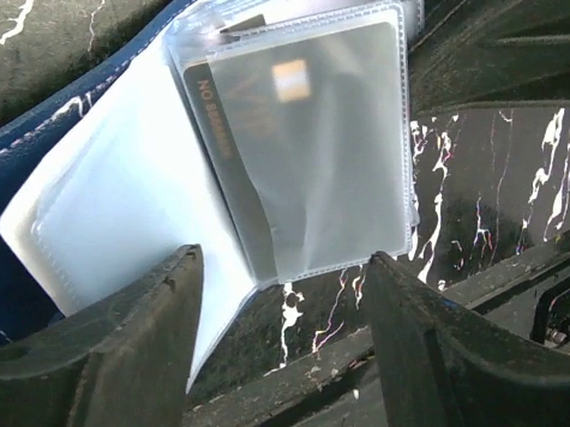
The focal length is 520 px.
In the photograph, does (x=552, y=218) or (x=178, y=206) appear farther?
(x=552, y=218)

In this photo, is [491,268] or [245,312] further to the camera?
[491,268]

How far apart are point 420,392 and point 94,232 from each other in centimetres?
7.9

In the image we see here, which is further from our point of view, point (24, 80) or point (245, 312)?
point (245, 312)

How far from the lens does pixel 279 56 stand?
132 mm

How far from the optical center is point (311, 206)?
0.523 feet

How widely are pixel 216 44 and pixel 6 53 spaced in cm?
5.1

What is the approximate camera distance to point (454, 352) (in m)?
0.08

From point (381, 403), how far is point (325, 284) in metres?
0.10

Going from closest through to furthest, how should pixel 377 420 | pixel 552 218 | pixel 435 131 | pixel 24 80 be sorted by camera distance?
pixel 24 80, pixel 435 131, pixel 377 420, pixel 552 218

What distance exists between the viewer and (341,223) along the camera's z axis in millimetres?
164

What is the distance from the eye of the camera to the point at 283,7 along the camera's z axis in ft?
0.46

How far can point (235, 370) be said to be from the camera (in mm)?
202

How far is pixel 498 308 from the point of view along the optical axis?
1.136 ft

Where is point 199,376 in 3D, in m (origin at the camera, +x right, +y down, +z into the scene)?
(-0.031, 0.059, 0.191)

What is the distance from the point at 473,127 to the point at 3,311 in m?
0.23

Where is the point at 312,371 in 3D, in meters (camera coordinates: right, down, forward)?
(0.013, 0.071, 0.236)

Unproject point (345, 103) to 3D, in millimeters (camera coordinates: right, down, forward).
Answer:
(16, -30, 140)

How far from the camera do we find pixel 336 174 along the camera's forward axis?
0.15 m

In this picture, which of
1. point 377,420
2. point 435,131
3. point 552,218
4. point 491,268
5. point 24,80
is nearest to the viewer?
point 24,80

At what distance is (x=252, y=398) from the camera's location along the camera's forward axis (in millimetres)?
216

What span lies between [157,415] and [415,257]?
18.1 centimetres
